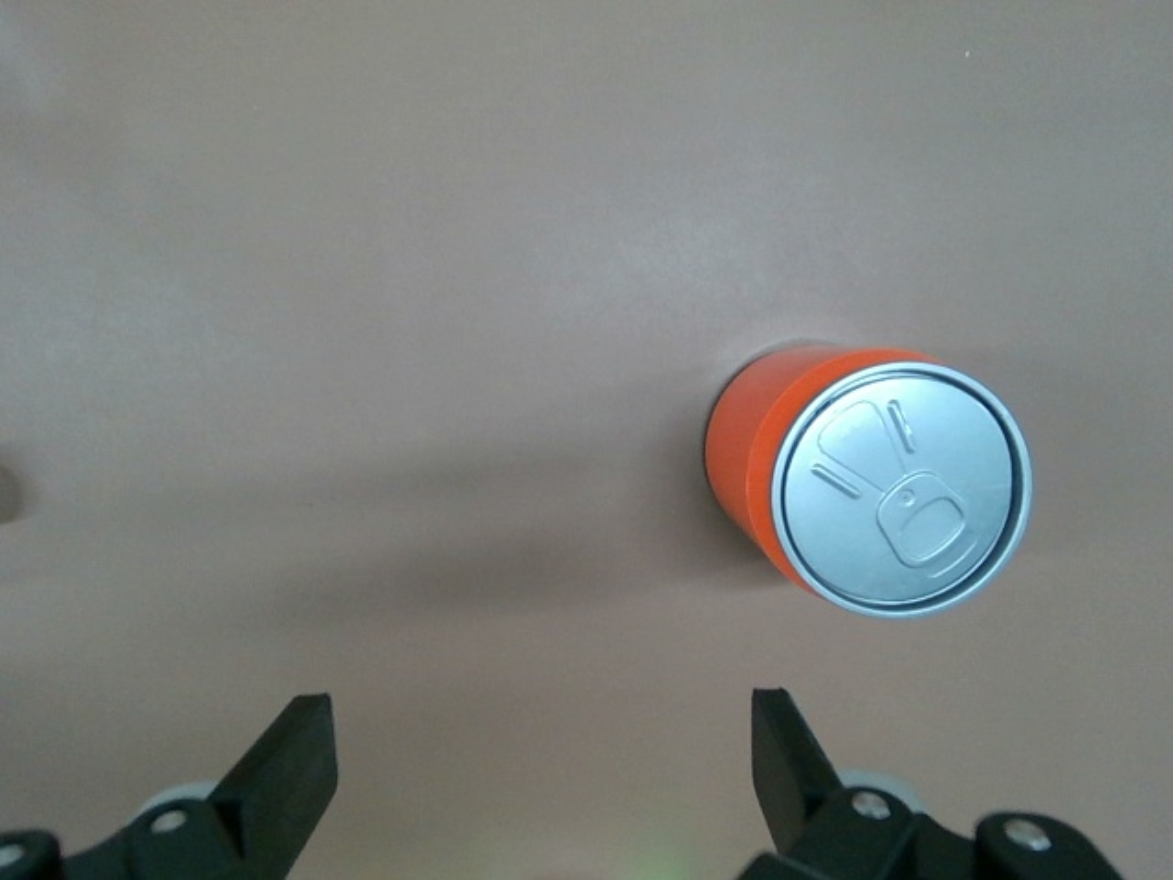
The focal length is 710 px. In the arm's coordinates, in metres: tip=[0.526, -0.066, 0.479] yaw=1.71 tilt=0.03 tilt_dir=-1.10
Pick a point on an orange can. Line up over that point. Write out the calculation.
Orange can: pixel (862, 486)
Where the gripper would land: (587, 442)
Offset right in the picture ≈ 0.175 m
Offset up in the picture ≈ -0.005 m
Picture right, in the arm's axes = (cos(yaw), sin(yaw)) = (cos(1.71), sin(1.71)) = (-0.139, 0.990)
Picture up, in the arm's axes = (-sin(yaw), cos(yaw)) = (-0.990, -0.139)
Move = offset right * picture right + offset up * picture up = 0.175 * (-0.139, 0.990) + (-0.005) * (-0.990, -0.139) = (-0.019, 0.174) m
Target = tip + move = (0.526, -0.066) + (-0.019, 0.174) = (0.507, 0.108) m
Distance to move = sqrt((-0.019)^2 + 0.174^2) = 0.175 m
Already lined up (within 0.02 m)? 0.175 >= 0.02, so no
